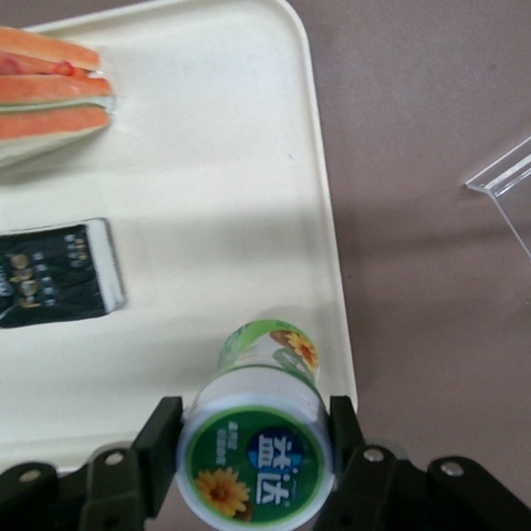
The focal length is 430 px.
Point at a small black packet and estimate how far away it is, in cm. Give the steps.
Position in the image: (43, 274)
Edges: (39, 229), (53, 322)
Size in the image = √((53 - 39)² + (322 - 229)²) = 94 px
Actual size ≈ 5.3 cm
Distance from the camera = focal length × actual size / size in the image = 430 × 5.3 / 94 = 24.2 cm
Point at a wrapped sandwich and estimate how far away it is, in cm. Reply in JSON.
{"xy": [6, 105], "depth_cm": 18.5}
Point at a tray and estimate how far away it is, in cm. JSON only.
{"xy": [204, 221], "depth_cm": 25.0}
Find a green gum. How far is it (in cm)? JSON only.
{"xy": [254, 443], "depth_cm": 13.9}
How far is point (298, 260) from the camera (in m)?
0.251
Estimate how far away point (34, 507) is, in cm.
9.4
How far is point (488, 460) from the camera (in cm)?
27.5
